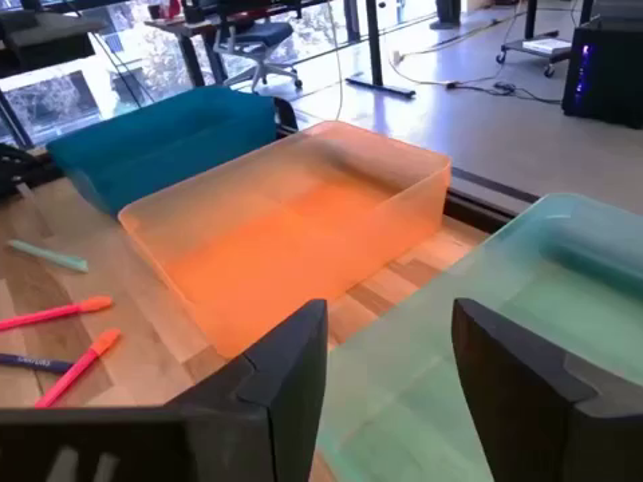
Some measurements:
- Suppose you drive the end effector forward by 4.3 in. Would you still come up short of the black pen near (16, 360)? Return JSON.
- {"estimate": true}
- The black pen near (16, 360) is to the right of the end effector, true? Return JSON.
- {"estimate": false}
